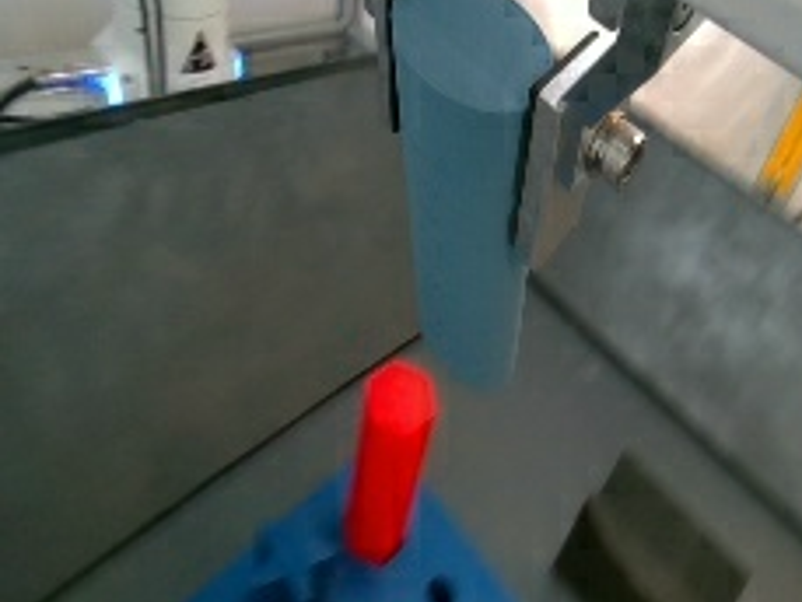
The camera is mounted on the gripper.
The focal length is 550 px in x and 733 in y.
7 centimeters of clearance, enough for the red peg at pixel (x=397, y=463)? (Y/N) Y.
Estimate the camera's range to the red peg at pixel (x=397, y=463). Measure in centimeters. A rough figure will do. 31 centimeters.
